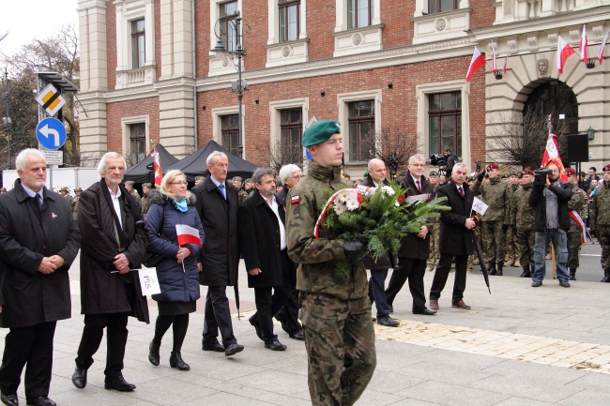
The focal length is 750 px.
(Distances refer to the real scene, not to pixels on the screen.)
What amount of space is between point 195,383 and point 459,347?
116 inches

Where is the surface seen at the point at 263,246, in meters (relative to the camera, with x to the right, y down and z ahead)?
(-0.47, 0.49, 8.41)

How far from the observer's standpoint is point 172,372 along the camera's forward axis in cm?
736

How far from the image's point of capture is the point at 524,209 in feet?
47.1

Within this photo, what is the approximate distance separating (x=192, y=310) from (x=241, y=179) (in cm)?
1425

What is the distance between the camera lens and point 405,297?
11.8 meters

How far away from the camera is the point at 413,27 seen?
2648 centimetres

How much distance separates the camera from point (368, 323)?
504 centimetres

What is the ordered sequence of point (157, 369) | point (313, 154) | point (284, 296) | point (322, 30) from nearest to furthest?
point (313, 154) < point (157, 369) < point (284, 296) < point (322, 30)

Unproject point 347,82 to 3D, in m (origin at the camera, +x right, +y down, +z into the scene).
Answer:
(1.64, -4.61, 28.70)

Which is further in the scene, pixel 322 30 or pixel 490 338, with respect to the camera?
pixel 322 30

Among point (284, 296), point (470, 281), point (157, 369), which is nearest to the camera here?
point (157, 369)

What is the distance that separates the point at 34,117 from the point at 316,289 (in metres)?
59.0

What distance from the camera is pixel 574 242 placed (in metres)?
13.7

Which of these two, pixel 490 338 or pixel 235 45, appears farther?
pixel 235 45

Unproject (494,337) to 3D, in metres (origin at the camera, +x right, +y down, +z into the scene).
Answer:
(2.18, 1.54, 8.61)

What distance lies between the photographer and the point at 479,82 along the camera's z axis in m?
24.7

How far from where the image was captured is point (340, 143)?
194 inches

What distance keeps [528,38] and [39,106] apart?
1480 cm

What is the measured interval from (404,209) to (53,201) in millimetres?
3147

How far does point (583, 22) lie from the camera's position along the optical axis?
21484mm

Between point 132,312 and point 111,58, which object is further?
point 111,58

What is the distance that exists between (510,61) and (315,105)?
29.0ft
